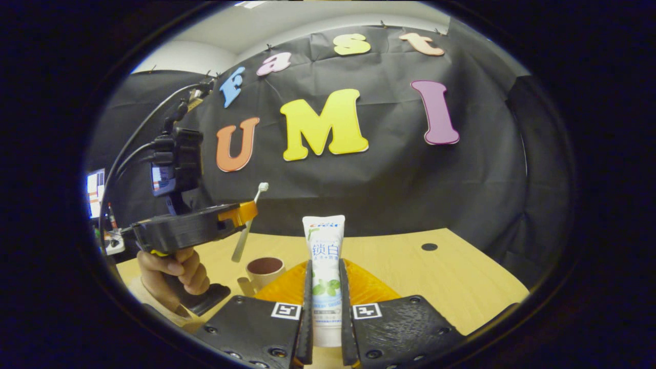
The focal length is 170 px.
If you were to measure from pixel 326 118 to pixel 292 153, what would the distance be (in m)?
0.221

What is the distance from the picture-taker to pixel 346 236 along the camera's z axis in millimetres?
645

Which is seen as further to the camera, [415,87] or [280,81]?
[280,81]

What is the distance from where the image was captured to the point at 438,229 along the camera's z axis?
53.2 cm

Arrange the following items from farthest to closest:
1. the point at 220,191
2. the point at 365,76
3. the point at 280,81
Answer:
the point at 220,191
the point at 280,81
the point at 365,76

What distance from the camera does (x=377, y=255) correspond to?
0.447 metres

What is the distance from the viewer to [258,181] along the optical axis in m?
0.717

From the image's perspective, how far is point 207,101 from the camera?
0.868m

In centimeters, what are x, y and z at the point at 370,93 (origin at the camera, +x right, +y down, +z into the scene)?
(17.1, -44.9, 56.5)

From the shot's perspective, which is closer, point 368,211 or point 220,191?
point 368,211

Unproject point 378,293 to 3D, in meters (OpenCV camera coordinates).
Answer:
(0.031, 0.076, 0.080)

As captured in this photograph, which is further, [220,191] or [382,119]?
[220,191]

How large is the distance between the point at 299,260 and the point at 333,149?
1.531 ft

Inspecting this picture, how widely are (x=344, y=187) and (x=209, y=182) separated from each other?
32.74 inches

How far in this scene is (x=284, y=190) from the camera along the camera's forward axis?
0.675 m

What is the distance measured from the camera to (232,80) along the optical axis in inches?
32.15

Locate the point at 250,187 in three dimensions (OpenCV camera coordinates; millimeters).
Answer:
(-377, -1, 729)

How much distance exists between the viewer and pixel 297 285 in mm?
95

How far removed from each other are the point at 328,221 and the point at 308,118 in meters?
0.618

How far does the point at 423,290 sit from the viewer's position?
0.794ft

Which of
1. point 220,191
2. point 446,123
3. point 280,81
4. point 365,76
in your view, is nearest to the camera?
point 446,123

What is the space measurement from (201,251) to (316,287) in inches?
26.60

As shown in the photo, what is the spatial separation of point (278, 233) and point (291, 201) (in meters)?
0.182
